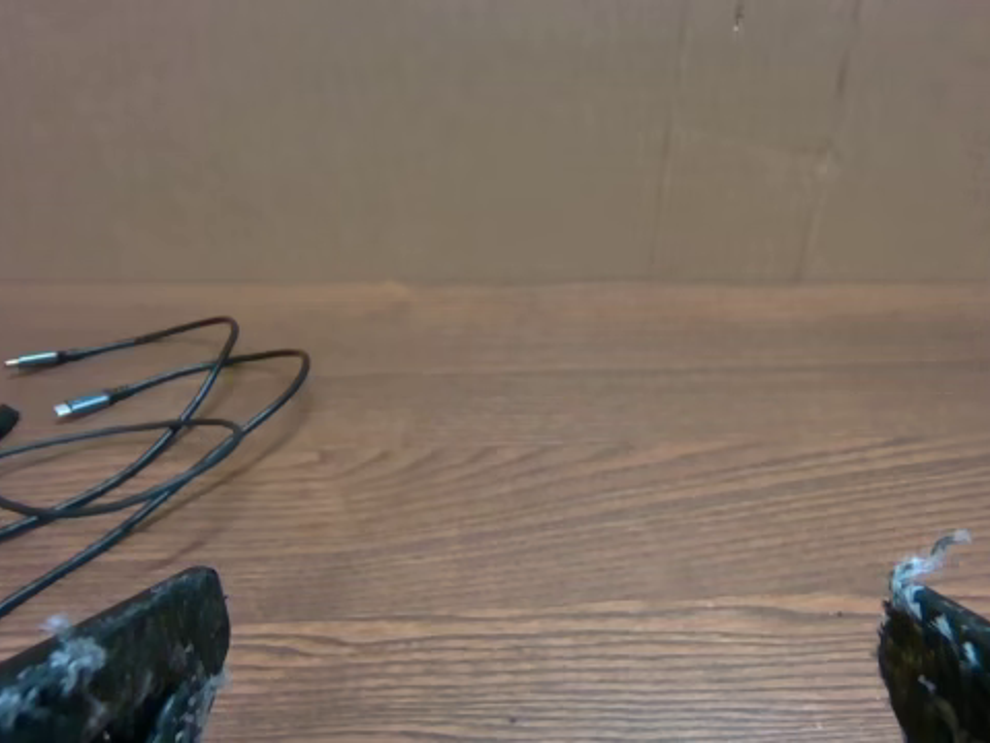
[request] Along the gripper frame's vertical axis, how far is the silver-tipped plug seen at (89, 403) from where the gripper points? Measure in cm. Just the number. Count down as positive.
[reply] 12.9
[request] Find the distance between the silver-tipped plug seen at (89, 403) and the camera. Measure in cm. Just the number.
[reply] 41.9
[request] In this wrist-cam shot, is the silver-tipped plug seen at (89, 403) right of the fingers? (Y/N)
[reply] N
